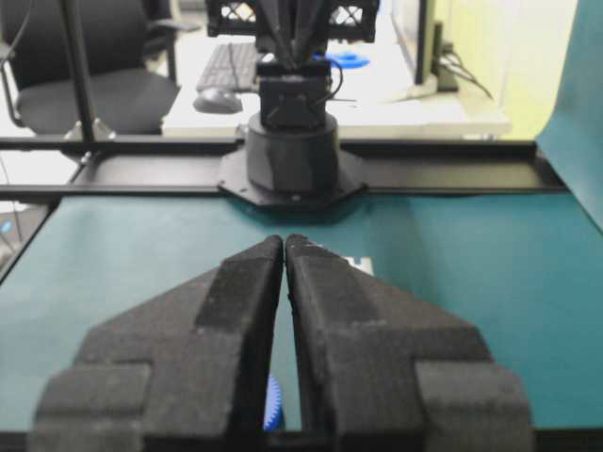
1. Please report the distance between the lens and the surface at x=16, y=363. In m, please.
0.497 meters
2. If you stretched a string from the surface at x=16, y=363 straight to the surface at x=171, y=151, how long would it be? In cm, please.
44.1 centimeters
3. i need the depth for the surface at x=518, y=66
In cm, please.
195.7 centimeters
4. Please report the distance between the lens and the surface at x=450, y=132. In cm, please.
105.8 centimeters
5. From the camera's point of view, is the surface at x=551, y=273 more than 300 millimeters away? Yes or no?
yes
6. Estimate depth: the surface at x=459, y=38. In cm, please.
245.4 centimeters
